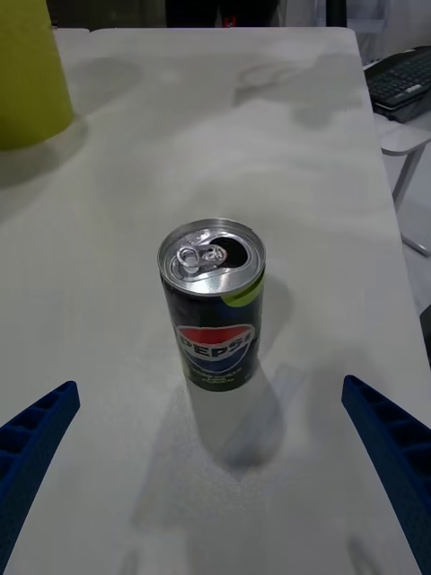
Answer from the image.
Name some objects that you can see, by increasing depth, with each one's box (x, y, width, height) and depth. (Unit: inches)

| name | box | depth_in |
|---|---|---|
| black pepsi can | [158, 218, 107, 173] | 6.6 |
| yellow-green container | [0, 0, 74, 150] | 17.6 |
| black keyboard | [367, 50, 64, 60] | 35.8 |

